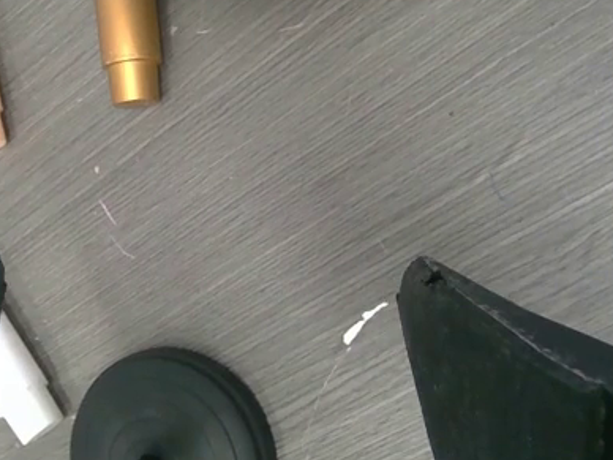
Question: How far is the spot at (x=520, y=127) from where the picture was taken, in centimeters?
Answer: Depth: 30.3 centimeters.

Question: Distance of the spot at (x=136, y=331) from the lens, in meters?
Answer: Maybe 0.358 meters.

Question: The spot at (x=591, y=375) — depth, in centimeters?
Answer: It's roughly 8.8 centimeters from the lens.

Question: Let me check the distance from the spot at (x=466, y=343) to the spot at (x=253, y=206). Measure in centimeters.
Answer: Looks like 22.9 centimeters.

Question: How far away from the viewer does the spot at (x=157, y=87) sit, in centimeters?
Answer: 34.0 centimeters.

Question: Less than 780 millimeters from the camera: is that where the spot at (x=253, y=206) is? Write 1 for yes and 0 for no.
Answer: 1

